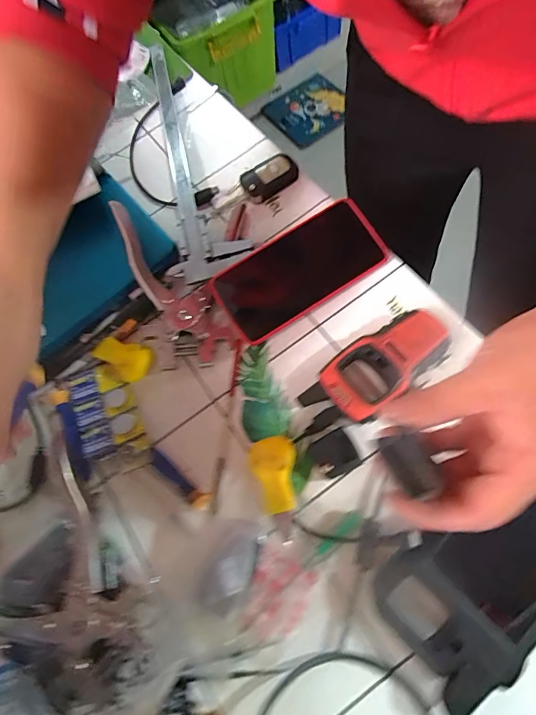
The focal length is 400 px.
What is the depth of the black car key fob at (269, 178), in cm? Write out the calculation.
Endpoints: (244, 192), (296, 162)
True span ≈ 6.6 cm
Span in pixels = √((296 - 244)² + (192 - 162)²) = 60 px
Depth = focal length · true span / span in pixels = 400 · 6.6 / 60 = 44.0 cm
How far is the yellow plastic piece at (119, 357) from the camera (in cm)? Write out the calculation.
Endpoints: (103, 339), (146, 375)
True span ≈ 5.4 cm
Span in pixels = √((146 - 103)² + (375 - 339)²) = 56 px
Depth = focal length · true span / span in pixels = 400 · 5.4 / 56 = 38.6 cm
